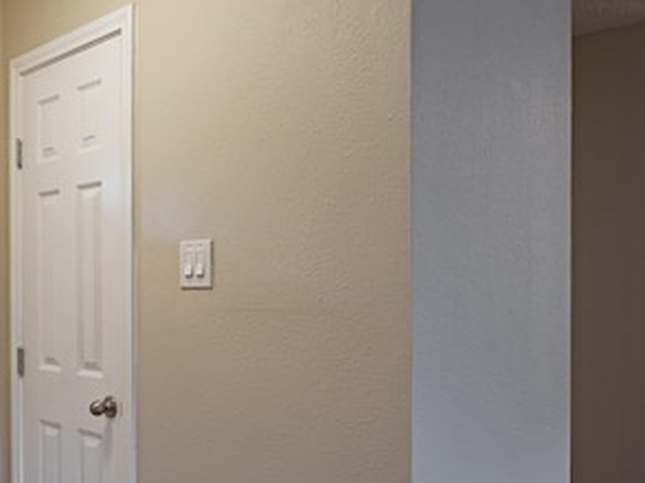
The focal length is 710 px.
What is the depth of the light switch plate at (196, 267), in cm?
188.1
